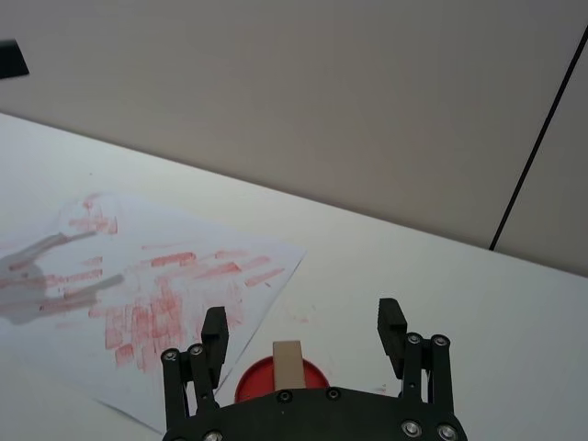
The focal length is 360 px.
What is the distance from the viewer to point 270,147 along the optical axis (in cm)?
46.8

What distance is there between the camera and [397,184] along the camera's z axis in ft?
1.410

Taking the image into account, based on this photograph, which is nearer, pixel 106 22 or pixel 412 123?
pixel 412 123

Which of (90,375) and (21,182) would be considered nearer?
(90,375)

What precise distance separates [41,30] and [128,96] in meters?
0.162

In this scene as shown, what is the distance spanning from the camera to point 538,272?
0.379 metres

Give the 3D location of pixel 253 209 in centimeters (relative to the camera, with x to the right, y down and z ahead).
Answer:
(-5.2, -1.3, 43.9)

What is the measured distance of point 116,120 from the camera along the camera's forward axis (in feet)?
1.792

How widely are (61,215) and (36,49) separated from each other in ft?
1.038

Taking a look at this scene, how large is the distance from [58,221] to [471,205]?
46.2 centimetres

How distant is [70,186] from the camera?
455 millimetres

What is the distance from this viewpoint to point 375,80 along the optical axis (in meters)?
0.389

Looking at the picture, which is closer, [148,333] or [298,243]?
[148,333]

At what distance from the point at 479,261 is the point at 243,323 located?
258mm

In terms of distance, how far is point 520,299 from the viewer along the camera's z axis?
13.51 inches

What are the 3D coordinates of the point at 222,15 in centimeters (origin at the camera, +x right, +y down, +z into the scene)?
(-8.5, -23.9, 41.7)

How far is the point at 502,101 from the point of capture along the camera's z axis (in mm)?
357

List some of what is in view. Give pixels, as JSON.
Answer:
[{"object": "stamp", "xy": [288, 363]}]
